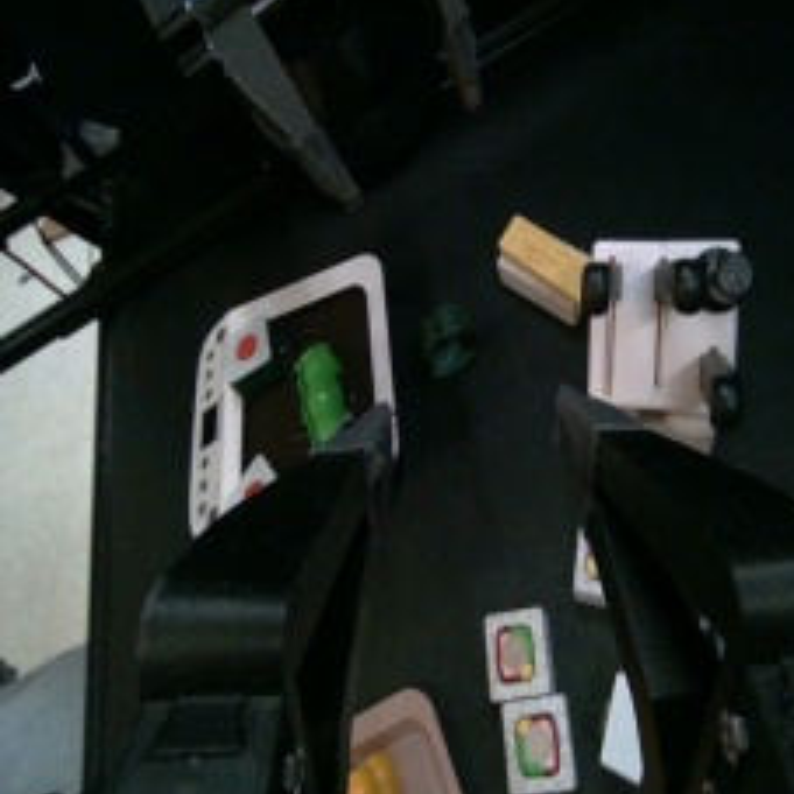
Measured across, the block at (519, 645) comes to 3.6 centimetres.
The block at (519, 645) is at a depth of 33.1 centimetres.
